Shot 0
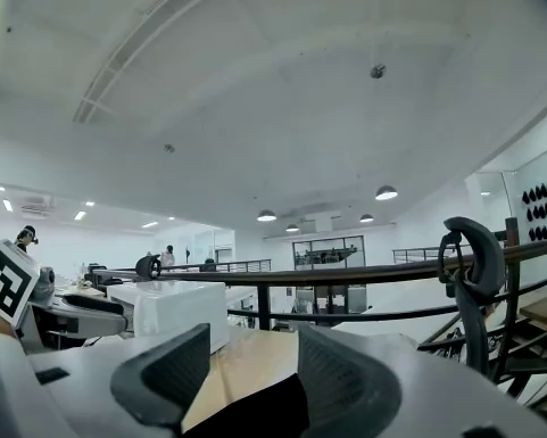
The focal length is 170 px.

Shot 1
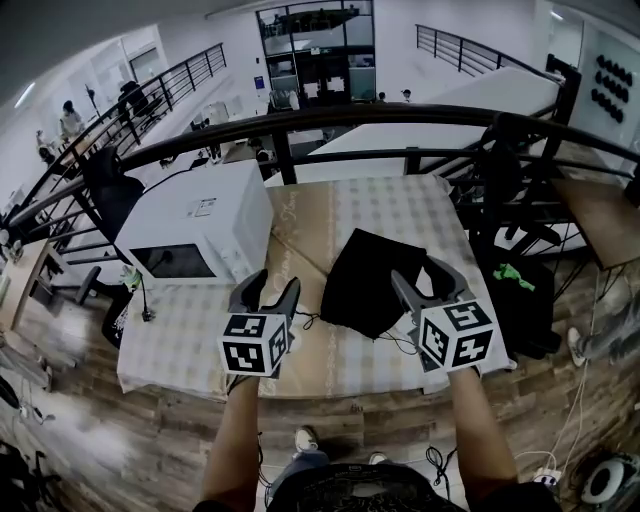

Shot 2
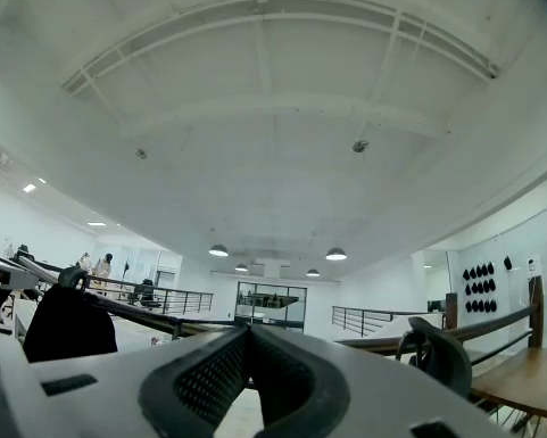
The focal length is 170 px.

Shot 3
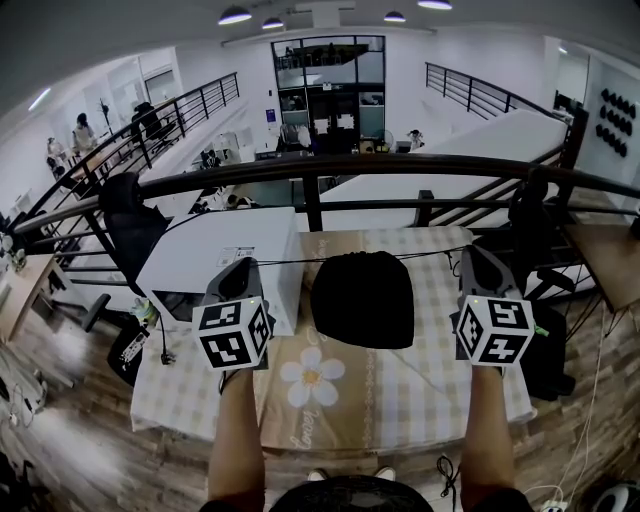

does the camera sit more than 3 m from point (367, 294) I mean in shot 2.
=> Yes
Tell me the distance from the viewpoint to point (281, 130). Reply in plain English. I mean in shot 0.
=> The depth of point (281, 130) is 3.18 m.
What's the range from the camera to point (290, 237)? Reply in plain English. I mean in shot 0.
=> The scene depth at point (290, 237) is 8.01 m.
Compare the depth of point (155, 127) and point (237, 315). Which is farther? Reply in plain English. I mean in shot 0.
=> Of point (155, 127) and point (237, 315), the camera is farther from point (155, 127).
